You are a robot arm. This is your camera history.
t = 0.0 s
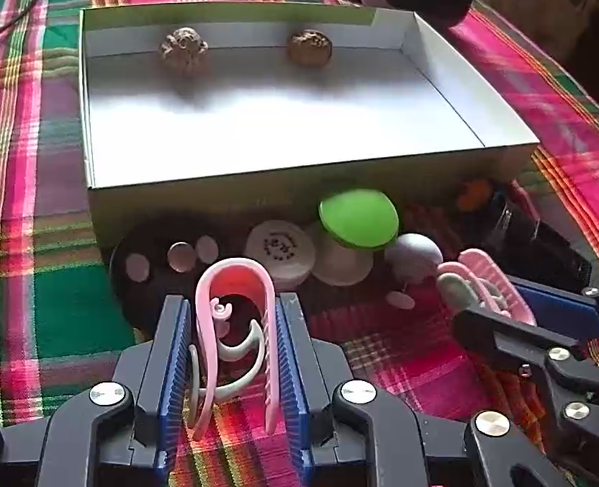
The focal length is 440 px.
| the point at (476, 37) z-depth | 40.1 centimetres |
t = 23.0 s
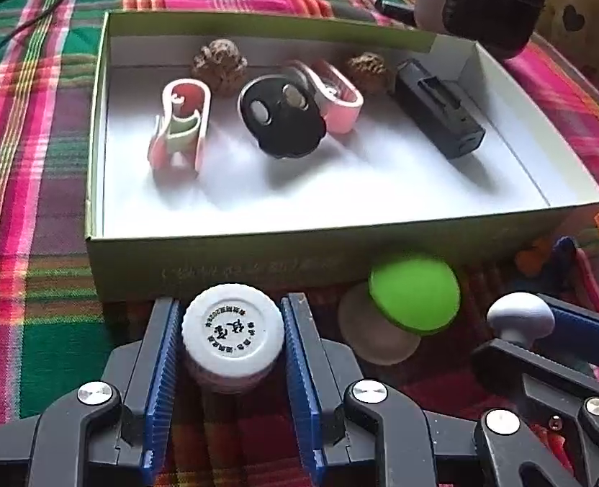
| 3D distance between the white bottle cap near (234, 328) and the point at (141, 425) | 4.2 centimetres |
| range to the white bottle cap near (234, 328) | 11.2 centimetres |
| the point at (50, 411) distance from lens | 6.9 centimetres |
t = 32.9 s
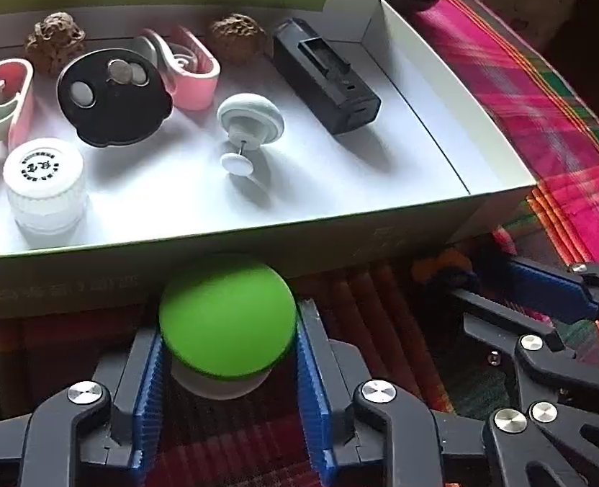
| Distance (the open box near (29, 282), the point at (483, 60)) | 34.3 centimetres |
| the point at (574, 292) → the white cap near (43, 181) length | 18.6 centimetres |
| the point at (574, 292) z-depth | 14.3 centimetres |
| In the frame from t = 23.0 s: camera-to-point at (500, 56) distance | 33.9 centimetres |
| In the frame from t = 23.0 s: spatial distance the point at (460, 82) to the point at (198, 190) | 21.4 centimetres |
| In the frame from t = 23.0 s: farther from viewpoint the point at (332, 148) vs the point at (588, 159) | the point at (588, 159) |
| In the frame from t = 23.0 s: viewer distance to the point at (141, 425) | 7.3 centimetres |
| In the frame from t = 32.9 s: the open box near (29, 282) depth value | 9.5 centimetres |
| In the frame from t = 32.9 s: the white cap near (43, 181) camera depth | 11.6 centimetres |
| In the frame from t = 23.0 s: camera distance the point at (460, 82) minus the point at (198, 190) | 11.3 centimetres |
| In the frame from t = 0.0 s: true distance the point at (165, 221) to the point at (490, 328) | 12.7 centimetres |
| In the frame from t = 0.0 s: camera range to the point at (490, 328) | 15.5 centimetres |
